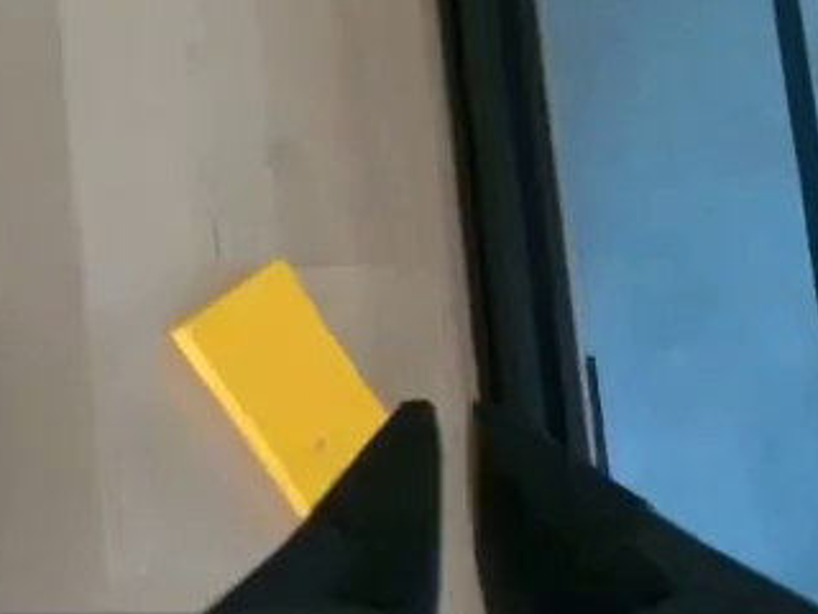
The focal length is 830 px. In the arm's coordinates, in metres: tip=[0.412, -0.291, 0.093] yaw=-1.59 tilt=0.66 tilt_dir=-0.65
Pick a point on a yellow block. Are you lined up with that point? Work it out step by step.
Yellow block: pixel (264, 354)
Where the gripper would land if lowered straight down: (263, 450)
Error right in the picture ~ 0.000 m
Error up in the picture ~ 0.022 m
Picture right, in the arm's axes = (cos(yaw), sin(yaw)) = (cos(-1.59), sin(-1.59)) = (-0.019, -1.000)
Picture up, in the arm's axes = (-sin(yaw), cos(yaw)) = (1.000, -0.019)
Move = error right * picture right + error up * picture up = 0.000 * (-0.019, -1.000) + 0.022 * (1.000, -0.019) = (0.022, 0.000) m
Target = tip + move = (0.412, -0.291) + (0.022, 0.000) = (0.434, -0.291) m
Distance to move = sqrt(0.022**2 + 0.000**2) = 0.022 m
Lined up (within 0.02 m)? 0.022 >= 0.02, so no
